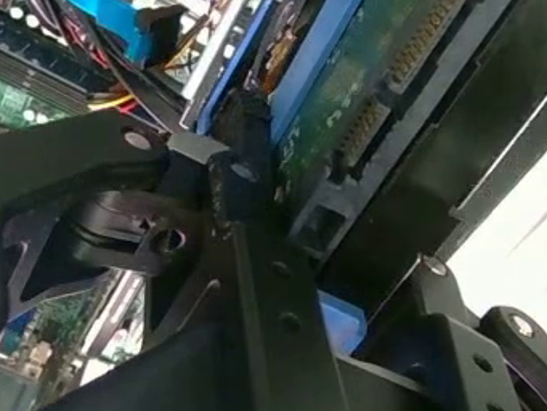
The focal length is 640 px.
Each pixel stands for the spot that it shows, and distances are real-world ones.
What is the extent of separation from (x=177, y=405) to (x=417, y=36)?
0.07 meters

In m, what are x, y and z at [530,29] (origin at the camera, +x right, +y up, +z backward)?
(0.038, 0.026, -0.094)

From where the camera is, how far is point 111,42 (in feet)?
0.92

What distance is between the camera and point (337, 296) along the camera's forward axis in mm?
119

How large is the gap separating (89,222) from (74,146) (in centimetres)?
1.2

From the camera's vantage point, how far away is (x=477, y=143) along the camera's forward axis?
0.340 feet

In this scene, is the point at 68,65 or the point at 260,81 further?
the point at 68,65

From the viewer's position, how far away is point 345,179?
0.11m

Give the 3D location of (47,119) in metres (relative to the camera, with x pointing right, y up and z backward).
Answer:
(-0.131, 0.050, -0.365)

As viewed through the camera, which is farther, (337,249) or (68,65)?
(68,65)

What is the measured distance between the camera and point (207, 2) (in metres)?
0.34

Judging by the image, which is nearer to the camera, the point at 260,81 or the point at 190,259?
the point at 190,259

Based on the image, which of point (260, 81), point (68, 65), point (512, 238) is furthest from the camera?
point (512, 238)

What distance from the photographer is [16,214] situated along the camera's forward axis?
0.08m

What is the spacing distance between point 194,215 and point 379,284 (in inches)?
1.45

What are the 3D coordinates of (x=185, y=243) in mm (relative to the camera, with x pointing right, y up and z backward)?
(-15, -6, -108)

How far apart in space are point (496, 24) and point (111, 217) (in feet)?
0.21

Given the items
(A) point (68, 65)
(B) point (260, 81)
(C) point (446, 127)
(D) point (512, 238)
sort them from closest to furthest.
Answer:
(C) point (446, 127), (B) point (260, 81), (A) point (68, 65), (D) point (512, 238)

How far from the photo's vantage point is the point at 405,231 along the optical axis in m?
0.11

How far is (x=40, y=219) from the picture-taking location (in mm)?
88

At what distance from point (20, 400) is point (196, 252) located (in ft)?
1.20

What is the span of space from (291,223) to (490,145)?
0.04m

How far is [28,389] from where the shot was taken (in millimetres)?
427
